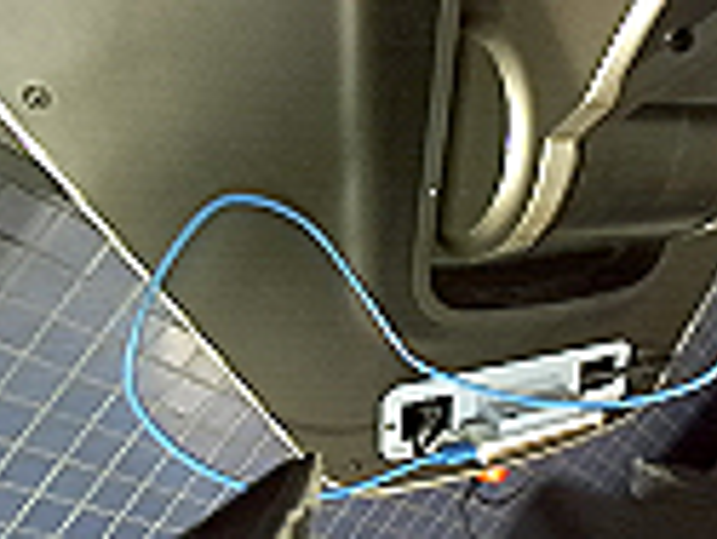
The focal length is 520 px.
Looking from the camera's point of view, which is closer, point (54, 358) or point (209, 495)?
point (54, 358)

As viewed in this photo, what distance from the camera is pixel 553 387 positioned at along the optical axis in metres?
0.379

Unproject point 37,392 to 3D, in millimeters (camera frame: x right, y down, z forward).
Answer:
(-351, 135, 568)

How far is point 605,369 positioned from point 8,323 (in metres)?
0.571

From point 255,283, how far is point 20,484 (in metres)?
0.518

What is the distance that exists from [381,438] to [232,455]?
16.88 inches

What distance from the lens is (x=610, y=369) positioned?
1.320ft

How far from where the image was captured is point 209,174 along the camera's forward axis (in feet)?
0.832

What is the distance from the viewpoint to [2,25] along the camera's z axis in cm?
21.2

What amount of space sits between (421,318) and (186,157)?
0.529ft

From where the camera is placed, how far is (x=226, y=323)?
0.898 feet

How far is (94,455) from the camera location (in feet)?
2.022

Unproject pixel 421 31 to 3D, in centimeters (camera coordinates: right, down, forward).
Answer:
(3.0, -11.4, 24.7)

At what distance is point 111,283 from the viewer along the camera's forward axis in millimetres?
559

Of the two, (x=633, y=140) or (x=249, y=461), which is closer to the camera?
(x=633, y=140)

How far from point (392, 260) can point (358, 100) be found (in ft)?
0.289

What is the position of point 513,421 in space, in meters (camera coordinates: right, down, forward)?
(0.104, 0.102, 0.337)

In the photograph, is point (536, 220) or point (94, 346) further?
point (94, 346)

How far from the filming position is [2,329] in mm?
534

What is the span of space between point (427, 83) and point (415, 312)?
13.2 centimetres

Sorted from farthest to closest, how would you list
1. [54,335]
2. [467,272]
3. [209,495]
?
[209,495] → [54,335] → [467,272]

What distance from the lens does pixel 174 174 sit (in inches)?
9.75

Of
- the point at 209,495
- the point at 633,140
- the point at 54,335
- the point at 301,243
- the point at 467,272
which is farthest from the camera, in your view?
the point at 209,495
